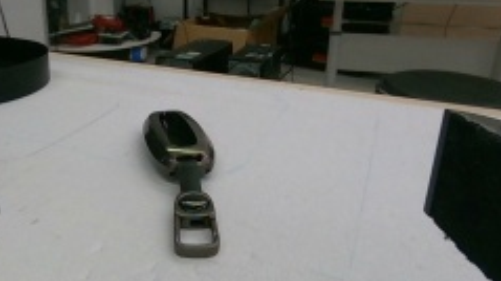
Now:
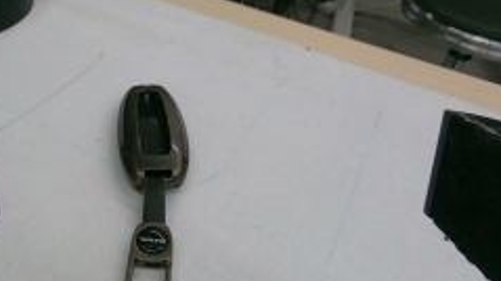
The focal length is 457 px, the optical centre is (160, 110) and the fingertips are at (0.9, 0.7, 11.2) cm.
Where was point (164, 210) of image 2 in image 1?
[200, 185]
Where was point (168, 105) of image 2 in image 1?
[188, 120]
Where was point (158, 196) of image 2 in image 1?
[192, 174]
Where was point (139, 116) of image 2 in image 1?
[163, 126]
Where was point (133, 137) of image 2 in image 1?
[161, 137]
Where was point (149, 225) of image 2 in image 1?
[188, 193]
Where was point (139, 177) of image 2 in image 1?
[172, 163]
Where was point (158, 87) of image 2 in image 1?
[176, 111]
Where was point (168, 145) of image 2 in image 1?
[195, 139]
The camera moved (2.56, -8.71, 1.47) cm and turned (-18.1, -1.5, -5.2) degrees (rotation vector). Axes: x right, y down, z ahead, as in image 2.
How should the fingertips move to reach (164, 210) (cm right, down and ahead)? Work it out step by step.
Match in image 1: (200, 185)
Lens distortion: small
With the camera's turn undone = (200, 185) rotated by (18.1, 1.5, 5.2) degrees = (212, 44)
Parallax in y = 44 - 210 = -166 px
Pixels from centre = 44 - 110 = -66 px
Depth = (focal length * move down - pixels from centre * move ahead) / parallax = (457 * (-8.71) - (-66) * 1.47) / (-166) = (-3980.47 - (-97.02)) / (-166) = -3883.45 / (-166) = 23.4 cm
Right of the camera = (x - centre x) * depth / focal length = (164 - 160) * 23.4 / 457 = 0.2 cm
Down from the camera = (y - centre y) * depth / focal length = (210 - 110) * 23.4 / 457 = 5.1 cm
From the fingertips = (right, down, depth) - fingertips = (0.2, 5.1, 23.4) - (0.9, 0.7, 11.2) = (-0.7, 4.4, 12.2) cm
Would the fingertips close on that exact spot? no
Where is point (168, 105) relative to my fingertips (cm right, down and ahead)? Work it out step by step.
Match in image 1: (188, 120)
Lens distortion: small
With the camera's turn undone = (188, 120) rotated by (18.1, 1.5, 5.2) degrees = (207, -25)
Parallax in y = -25 - 105 = -130 px
Pixels from centre = -25 - 110 = -135 px
Depth = (focal length * move down - pixels from centre * move ahead) / parallax = (457 * (-8.71) - (-135) * 1.47) / (-130) = (-3980.47 - (-198.45)) / (-130) = -3782.02 / (-130) = 29.1 cm
Right of the camera = (x - centre x) * depth / focal length = (168 - 160) * 29.1 / 457 = 0.5 cm
Down from the camera = (y - centre y) * depth / focal length = (105 - 110) * 29.1 / 457 = -0.3 cm
From the fingertips = (right, down, depth) - fingertips = (0.5, -0.3, 29.1) - (0.9, 0.7, 11.2) = (-0.4, -1.0, 17.9) cm
Would the fingertips close on that exact spot? no
